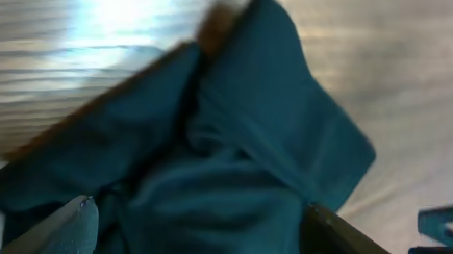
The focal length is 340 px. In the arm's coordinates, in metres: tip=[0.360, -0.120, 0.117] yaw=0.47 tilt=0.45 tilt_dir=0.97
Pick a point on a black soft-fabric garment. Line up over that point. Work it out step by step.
Black soft-fabric garment: at (203, 155)
Spot straight below the gripper: (121, 107)
Offset right in the picture ≈ 0.040 m
Offset up in the picture ≈ -0.026 m
Picture right, in the arm's axes = (cos(yaw), sin(yaw)) = (cos(0.47), sin(0.47)) = (0.892, 0.453)
Picture up, in the arm's axes = (-sin(yaw), cos(yaw)) = (-0.453, 0.892)
Move = offset right × picture right + offset up × picture up = 0.040 × (0.892, 0.453) + (-0.026) × (-0.453, 0.892) = (0.047, -0.005) m
Target = tip + move = (0.360, -0.120) + (0.047, -0.005) = (0.407, -0.125) m
Distance to move = √(0.047² + (-0.005)²) = 0.047 m
Lined up before the move (within 0.02 m)? 0.047 ≥ 0.02, so no
